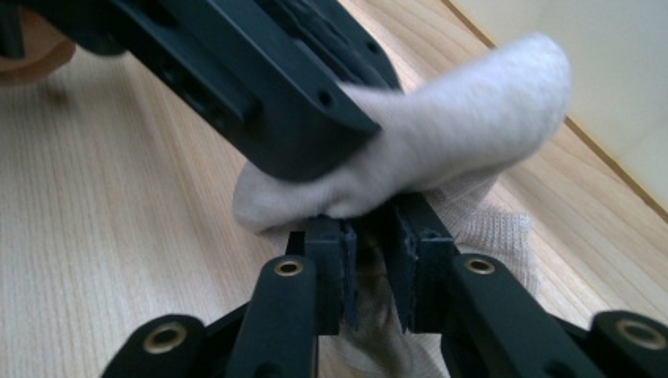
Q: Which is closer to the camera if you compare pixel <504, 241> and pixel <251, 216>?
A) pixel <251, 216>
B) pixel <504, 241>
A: A
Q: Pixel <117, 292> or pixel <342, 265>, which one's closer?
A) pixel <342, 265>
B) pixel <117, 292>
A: A
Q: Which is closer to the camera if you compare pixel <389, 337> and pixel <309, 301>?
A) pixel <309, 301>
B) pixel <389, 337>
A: A
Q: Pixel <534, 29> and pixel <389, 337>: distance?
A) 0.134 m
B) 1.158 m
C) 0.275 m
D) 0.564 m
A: A
